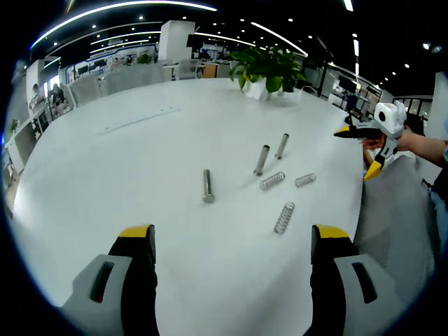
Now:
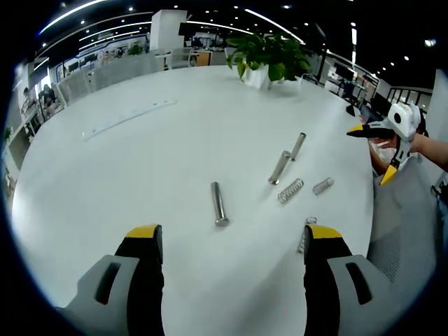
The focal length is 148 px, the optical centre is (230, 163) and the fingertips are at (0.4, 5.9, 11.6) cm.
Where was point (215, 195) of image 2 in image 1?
[206, 179]
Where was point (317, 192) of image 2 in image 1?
[299, 184]
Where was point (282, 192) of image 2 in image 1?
[264, 181]
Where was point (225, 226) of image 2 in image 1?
[211, 203]
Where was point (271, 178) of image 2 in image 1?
[255, 170]
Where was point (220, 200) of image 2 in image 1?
[209, 182]
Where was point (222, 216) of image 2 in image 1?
[209, 194]
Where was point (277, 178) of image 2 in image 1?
[261, 170]
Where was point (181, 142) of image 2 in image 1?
[183, 141]
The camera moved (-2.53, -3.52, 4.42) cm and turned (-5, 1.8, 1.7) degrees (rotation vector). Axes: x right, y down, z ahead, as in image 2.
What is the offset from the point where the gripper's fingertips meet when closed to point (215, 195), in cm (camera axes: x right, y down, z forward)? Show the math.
Same point in image 1: (206, 179)
Lens distortion: small
With the camera's turn undone = (206, 179) rotated by (5, -1.8, -1.7) degrees = (202, 167)
Disparity in y = 167 - 195 = -28 px
Pixels from centre = 167 - 163 = 4 px
Depth = (focal length * move down - pixels from centre * move ahead) / disparity = (148 * (-3.52) - 4 * 4.42) / (-28) = (-520.96 - 17.68) / (-28) = -538.64 / (-28) = 19.2 cm
Right of the camera = (x - centre x) * depth / focal length = (215 - 230) * 19.2 / 148 = -1.9 cm
Down from the camera = (y - centre y) * depth / focal length = (195 - 163) * 19.2 / 148 = 4.2 cm
From the fingertips = (right, down, depth) - fingertips = (-1.9, 4.2, 19.2) - (0.4, 5.9, 11.6) = (-2.3, -1.7, 7.6) cm
Between the fingers? no
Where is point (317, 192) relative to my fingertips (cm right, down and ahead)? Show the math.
Same point in image 1: (299, 184)
Lens distortion: too large to triangulate
Depth: about 20.9 cm
Right of the camera: about 14.3 cm
Down from the camera: about 4.7 cm
From the fingertips = (right, down, depth) - fingertips = (14.3, 4.7, 20.9) - (0.4, 5.9, 11.6) = (13.9, -1.2, 9.3) cm
Between the fingers? no
